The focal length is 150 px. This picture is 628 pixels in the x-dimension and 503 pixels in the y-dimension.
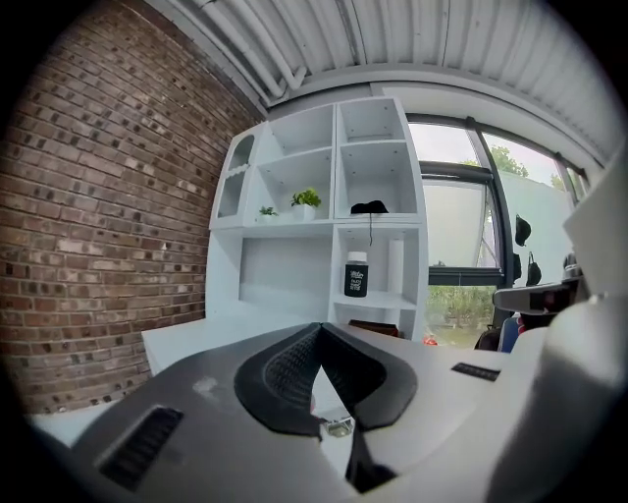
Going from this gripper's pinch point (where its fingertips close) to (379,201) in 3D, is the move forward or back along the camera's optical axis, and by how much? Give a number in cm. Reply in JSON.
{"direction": "forward", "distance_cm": 30.8}

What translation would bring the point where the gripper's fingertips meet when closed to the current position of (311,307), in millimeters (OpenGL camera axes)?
(-39, -256, -681)

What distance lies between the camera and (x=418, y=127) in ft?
3.26

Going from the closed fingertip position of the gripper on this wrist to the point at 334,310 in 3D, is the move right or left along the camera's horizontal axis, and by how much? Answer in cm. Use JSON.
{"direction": "right", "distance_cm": 4.7}

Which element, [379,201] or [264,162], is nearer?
[379,201]

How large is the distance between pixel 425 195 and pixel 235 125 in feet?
5.23

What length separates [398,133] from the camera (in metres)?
0.49

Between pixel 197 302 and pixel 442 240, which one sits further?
pixel 442 240

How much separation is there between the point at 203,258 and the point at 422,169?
5.436 feet

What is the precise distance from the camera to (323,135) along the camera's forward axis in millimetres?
727

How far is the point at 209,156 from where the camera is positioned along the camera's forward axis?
73.9 centimetres

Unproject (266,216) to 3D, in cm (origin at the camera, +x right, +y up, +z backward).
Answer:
(-21.9, 15.2, -61.5)

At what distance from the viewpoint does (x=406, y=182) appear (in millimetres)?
484

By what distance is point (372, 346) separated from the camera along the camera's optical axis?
7.2 cm

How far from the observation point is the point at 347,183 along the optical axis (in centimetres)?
66.2

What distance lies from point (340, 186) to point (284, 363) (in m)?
0.55

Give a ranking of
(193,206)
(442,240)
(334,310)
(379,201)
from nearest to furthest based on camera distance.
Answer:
(379,201), (334,310), (193,206), (442,240)

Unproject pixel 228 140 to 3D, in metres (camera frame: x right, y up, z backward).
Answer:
(-0.647, 0.807, -0.840)

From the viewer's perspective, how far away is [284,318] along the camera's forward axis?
833 millimetres

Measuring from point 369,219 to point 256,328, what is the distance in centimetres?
71.8

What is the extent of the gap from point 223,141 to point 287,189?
2.075 feet

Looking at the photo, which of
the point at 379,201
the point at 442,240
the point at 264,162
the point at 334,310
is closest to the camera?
the point at 379,201

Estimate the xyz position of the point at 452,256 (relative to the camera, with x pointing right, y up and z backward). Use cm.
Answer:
(103.8, -3.9, -90.9)

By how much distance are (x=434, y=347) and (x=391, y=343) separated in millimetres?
25

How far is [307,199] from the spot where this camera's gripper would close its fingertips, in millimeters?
521

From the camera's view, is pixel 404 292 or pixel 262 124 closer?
pixel 404 292

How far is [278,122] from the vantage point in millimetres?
657
